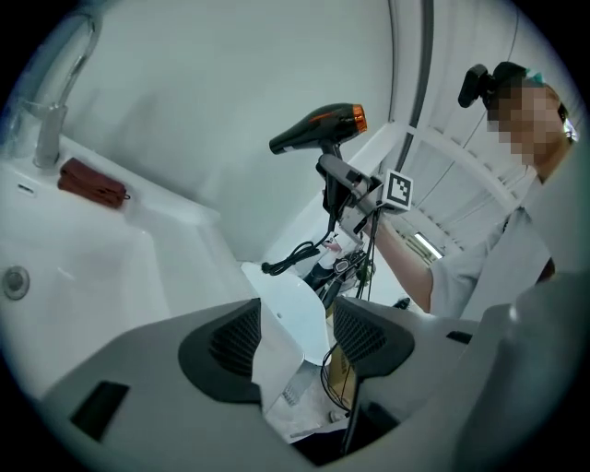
Depth-wise, the point at (300, 227) or the point at (346, 318): which comes first?
the point at (346, 318)
Work out whether the point at (408, 171) or the point at (362, 165) is the more distant one.
the point at (408, 171)
If you measured straight from the point at (300, 227) to the point at (333, 286) with a ruler, what would you get? Use m. A rough figure will do.
1.0 metres
How far back from the lens is the point at (333, 286)? Use m. A rough figure will do.
1.7 metres
Estimate depth: the point at (372, 139). Use m. A rough figure will do.
1.2 metres
What's the range from the camera to the point at (287, 226)? Use m. A rough figure will do.
1.3 metres
Please give distance of the point at (372, 139) from the point at (362, 165). Use m. A rough figure will do.
0.4 metres
